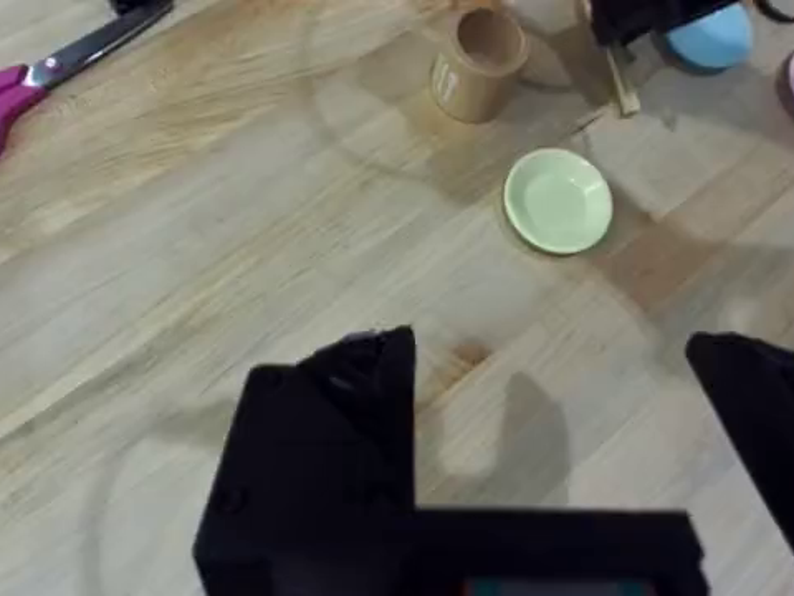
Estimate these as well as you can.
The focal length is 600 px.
Query: The pale yellow-green plate width in millimeters?
Result: About 78 mm
Query: Camera-to-pale yellow-green plate range in millimeters?
Result: About 434 mm
